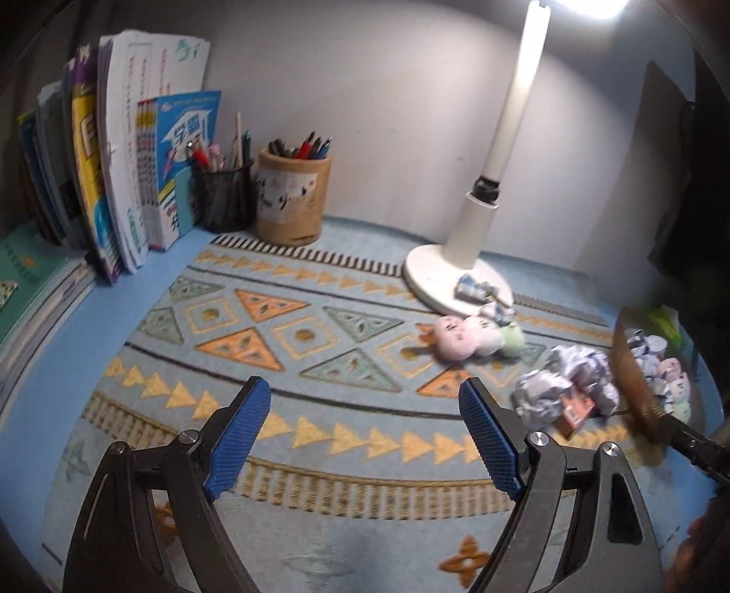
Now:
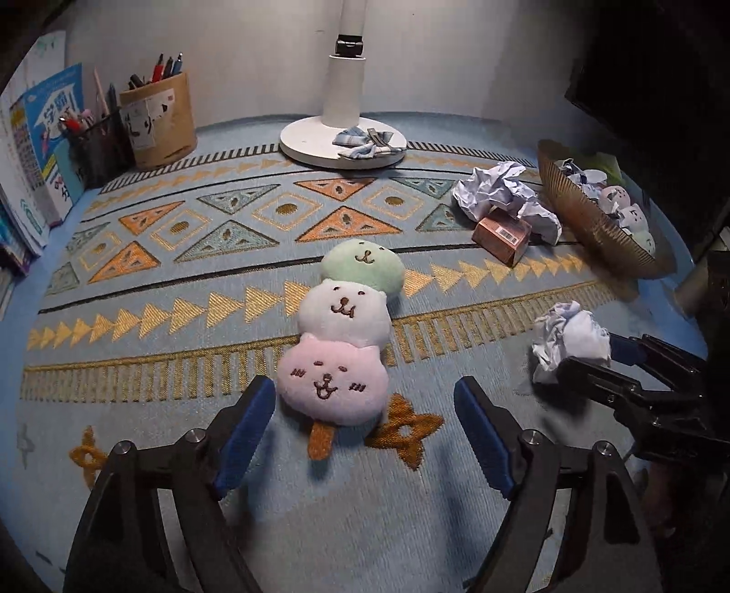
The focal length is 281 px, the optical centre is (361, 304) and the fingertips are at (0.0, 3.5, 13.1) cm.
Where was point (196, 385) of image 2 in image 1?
[314, 501]
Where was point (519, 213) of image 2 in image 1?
[588, 390]
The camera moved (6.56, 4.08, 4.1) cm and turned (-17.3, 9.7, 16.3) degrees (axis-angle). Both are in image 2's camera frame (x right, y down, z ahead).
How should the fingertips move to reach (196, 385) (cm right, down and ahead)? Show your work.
Match in image 1: (314, 501)
Lens distortion: too large to triangulate
Depth ~ 13.4 cm
Right of the camera ~ -9.3 cm
Down from the camera ~ 4.5 cm
From the fingertips = (right, down, depth) - fingertips = (-9.3, 4.5, 13.4) - (0.0, 3.5, 13.1) = (-9.3, 1.0, 0.3) cm
Between the fingers? no
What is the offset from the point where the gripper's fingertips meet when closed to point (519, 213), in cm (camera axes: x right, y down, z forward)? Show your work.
Match in image 1: (588, 390)
Lens distortion: too large to triangulate
Depth ~ 22.1 cm
Right of the camera ~ 14.6 cm
Down from the camera ~ -8.5 cm
From the fingertips = (right, down, depth) - fingertips = (14.6, -8.5, 22.1) - (0.0, 3.5, 13.1) = (14.6, -12.0, 9.0) cm
Between the fingers? no
